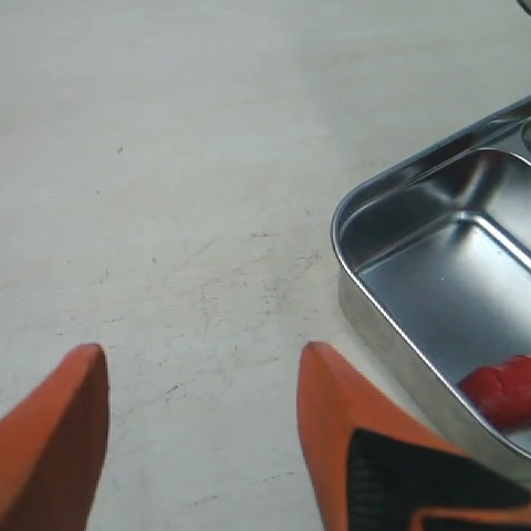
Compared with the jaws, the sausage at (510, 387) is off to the right.
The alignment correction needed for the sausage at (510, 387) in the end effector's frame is 0.135 metres to the right and 0.071 metres down.
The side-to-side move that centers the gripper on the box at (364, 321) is 0.080 metres to the right.
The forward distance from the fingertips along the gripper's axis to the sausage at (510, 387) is 0.100 metres.
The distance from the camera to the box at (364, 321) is 0.266 metres.
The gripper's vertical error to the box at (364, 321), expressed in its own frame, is 0.058 metres down.
